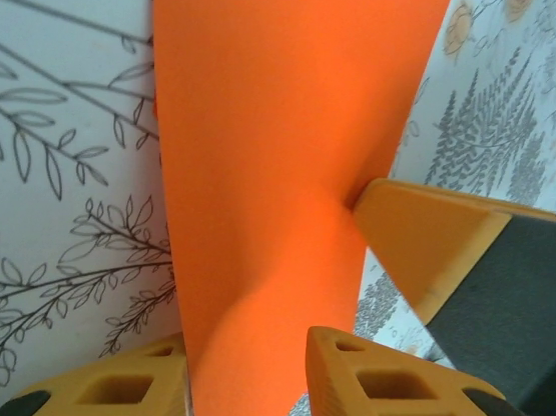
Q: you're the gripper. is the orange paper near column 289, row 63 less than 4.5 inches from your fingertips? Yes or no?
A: yes
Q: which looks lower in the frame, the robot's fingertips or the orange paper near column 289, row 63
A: the robot's fingertips
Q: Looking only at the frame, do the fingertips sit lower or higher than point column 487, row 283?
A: lower
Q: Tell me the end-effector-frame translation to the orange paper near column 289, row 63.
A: right 0.3 inches, then up 2.4 inches, then forward 0.9 inches
